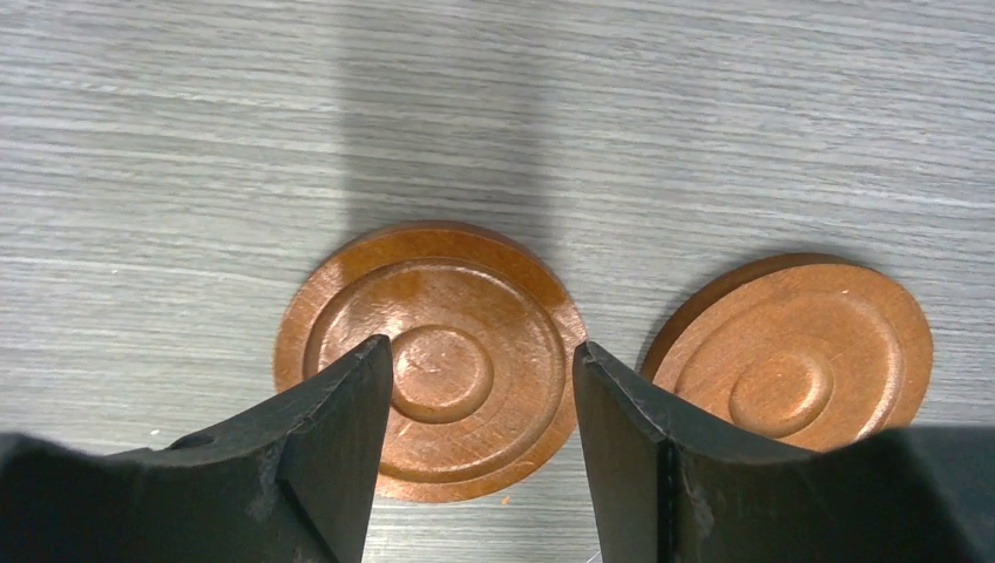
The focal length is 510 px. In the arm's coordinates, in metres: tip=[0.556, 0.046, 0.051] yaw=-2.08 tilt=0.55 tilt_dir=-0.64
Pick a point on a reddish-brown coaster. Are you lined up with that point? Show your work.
Reddish-brown coaster: pixel (437, 284)
Spot straight below the gripper: (476, 319)
Gap right in the image ≈ -0.013 m
Gap up in the image ≈ 0.013 m
Image right, in the arm's axes = (cos(yaw), sin(yaw)) = (cos(-2.08), sin(-2.08)) = (-0.487, -0.873)
Image up, in the arm's axes = (-sin(yaw), cos(yaw)) = (0.873, -0.487)
Move = gap right · image right + gap up · image up = -0.013 · (-0.487, -0.873) + 0.013 · (0.873, -0.487) = (0.018, 0.005) m
Goal = tip + move = (0.556, 0.046) + (0.018, 0.005) = (0.574, 0.051) m
Length of the move = √(0.018² + 0.005²) = 0.019 m
Lined up (within 0.02 m)? 0.019 < 0.02, so yes
